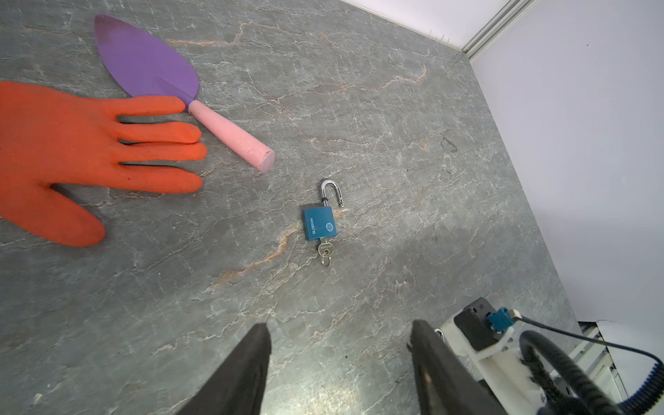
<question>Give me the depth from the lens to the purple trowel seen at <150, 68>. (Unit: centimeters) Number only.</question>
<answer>24.7</answer>
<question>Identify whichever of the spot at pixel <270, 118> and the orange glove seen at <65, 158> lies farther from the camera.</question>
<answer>spot at pixel <270, 118></answer>
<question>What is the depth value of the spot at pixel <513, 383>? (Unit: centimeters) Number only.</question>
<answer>20.0</answer>
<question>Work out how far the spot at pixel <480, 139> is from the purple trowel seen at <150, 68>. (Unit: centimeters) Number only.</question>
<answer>60.8</answer>
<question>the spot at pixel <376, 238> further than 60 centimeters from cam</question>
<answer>No</answer>
